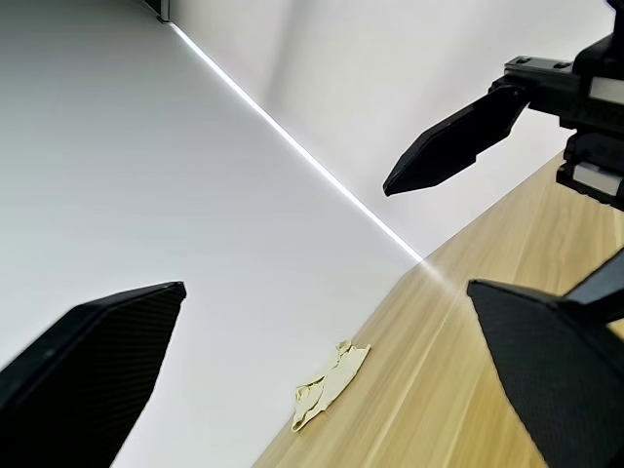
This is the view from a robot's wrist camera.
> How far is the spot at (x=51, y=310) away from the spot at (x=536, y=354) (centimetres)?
75.9 centimetres
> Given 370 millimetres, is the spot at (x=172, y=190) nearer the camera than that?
No
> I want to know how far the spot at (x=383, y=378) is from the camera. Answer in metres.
0.490 metres
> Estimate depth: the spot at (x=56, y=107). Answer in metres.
0.792 metres
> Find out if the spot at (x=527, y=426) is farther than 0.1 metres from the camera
No
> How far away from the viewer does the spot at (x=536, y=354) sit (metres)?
0.064 metres
